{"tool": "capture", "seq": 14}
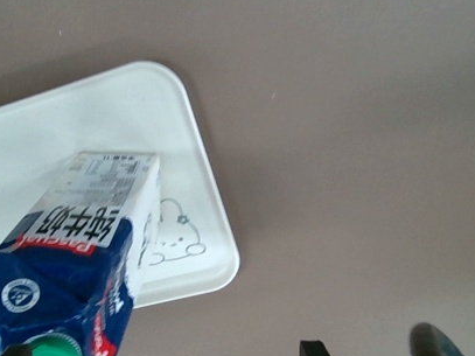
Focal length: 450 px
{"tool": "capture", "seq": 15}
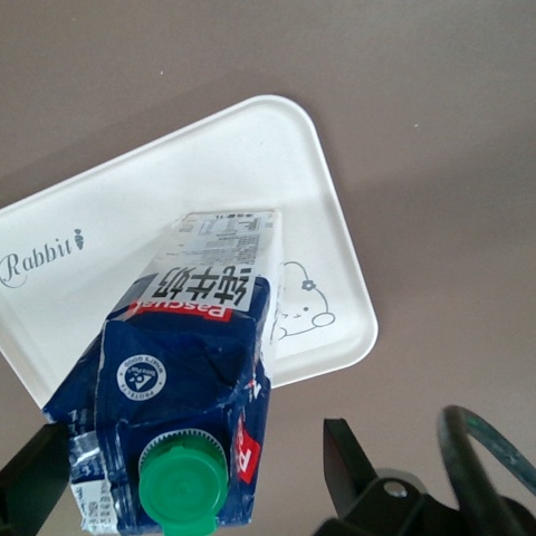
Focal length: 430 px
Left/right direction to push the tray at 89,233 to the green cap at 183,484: right.
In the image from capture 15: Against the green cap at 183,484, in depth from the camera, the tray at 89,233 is farther.
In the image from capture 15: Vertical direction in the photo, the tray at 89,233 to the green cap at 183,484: down.
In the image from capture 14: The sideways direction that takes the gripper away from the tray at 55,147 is right.
